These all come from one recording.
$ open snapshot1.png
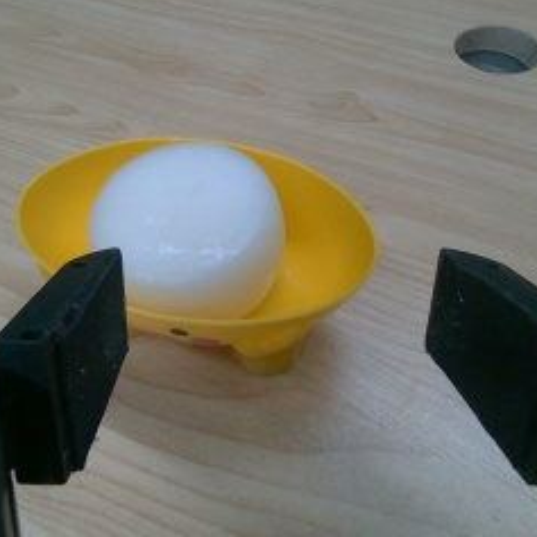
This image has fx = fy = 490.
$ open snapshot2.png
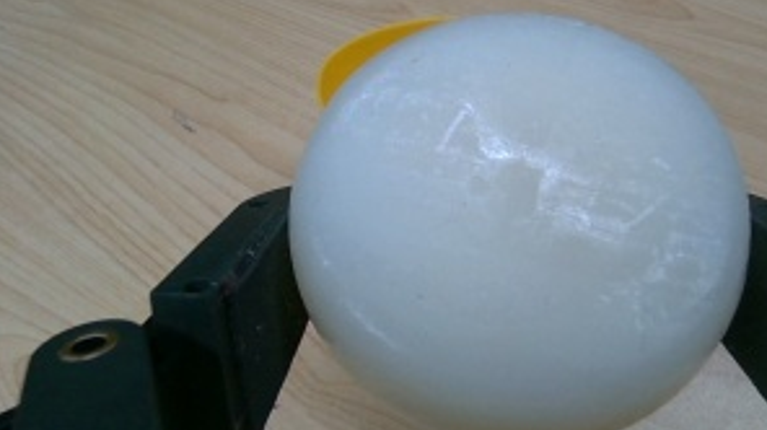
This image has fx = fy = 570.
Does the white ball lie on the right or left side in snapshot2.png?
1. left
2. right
2.

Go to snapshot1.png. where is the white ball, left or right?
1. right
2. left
2.

